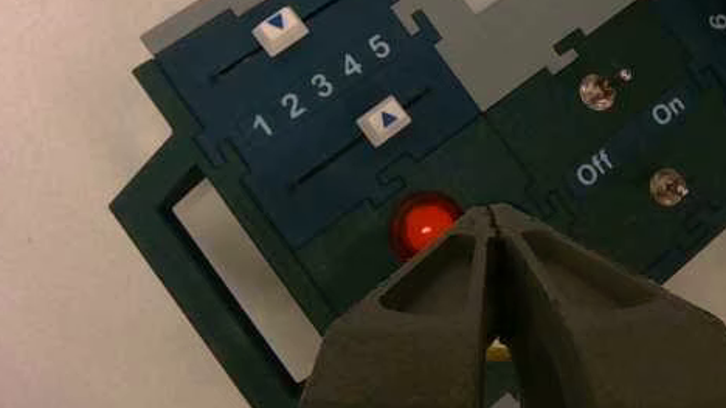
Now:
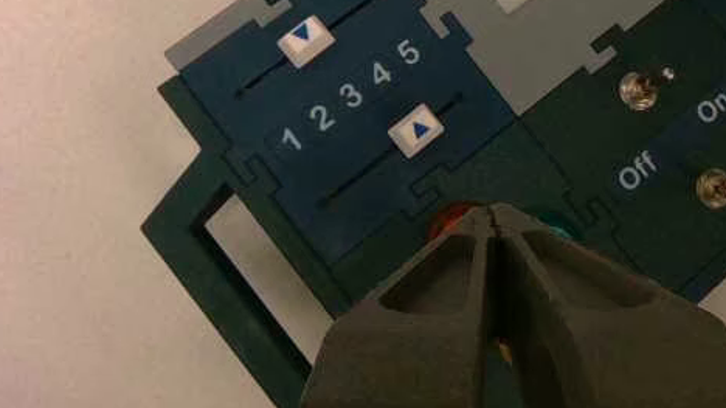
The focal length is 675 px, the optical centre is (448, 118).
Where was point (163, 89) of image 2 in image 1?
[138, 72]
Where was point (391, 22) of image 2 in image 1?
[364, 17]
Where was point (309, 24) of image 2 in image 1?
[284, 13]
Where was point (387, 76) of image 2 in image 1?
[357, 68]
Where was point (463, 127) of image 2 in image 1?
[429, 120]
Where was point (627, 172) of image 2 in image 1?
[585, 169]
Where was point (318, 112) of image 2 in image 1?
[290, 100]
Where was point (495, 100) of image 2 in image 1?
[461, 95]
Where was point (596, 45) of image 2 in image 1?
[558, 48]
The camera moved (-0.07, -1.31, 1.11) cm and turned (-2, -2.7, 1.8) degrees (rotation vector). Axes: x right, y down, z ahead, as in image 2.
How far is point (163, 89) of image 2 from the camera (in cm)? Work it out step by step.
In image 1: (138, 72)
Lens distortion: small
Corrected for the turn = (138, 72) rotated by (2, 2.7, -1.8) degrees = (173, 59)
Parallax in y = 59 - 89 = -30 px
Pixels from centre = 59 - 118 = -59 px
Depth = (focal length * move down - pixels from centre * move ahead) / parallax = (675 * (-1.31) - (-59) * 1.11) / (-30) = (-884.25 - (-65.49)) / (-30) = -818.76 / (-30) = 27.3 cm
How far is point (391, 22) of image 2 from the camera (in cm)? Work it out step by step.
In image 1: (364, 17)
Lens distortion: small
Corrected for the turn = (364, 17) rotated by (2, 2.7, -1.8) degrees = (392, -4)
Parallax in y = -4 - 22 = -26 px
Pixels from centre = -4 - 118 = -122 px
Depth = (focal length * move down - pixels from centre * move ahead) / parallax = (675 * (-1.31) - (-122) * 1.11) / (-26) = (-884.25 - (-135.42)) / (-26) = -748.83 / (-26) = 28.8 cm
